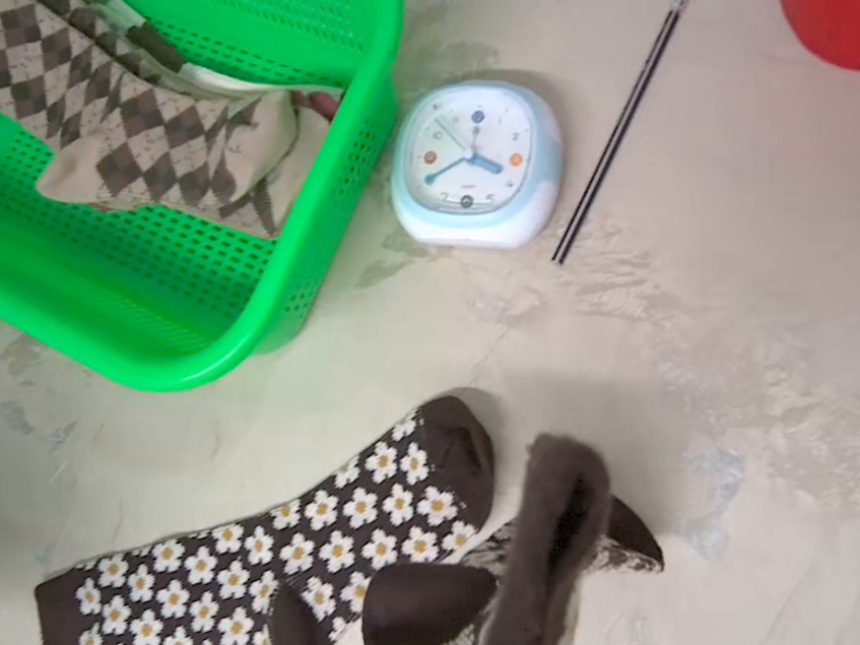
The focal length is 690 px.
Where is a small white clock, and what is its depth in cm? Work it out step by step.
Position in the image: (479, 154)
Edges: (394, 158), (561, 168)
Span in pixels = √((561 − 394)² + (168 − 158)²) = 167 px
Physical span ≈ 10.3 cm
Distance = focal length × physical span ÷ span in pixels = 690 × 10.3 ÷ 167 = 42.6 cm
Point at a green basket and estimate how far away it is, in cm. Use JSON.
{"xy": [154, 295], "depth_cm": 46.9}
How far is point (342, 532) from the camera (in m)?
0.413
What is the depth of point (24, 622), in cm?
44.6
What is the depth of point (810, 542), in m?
0.363
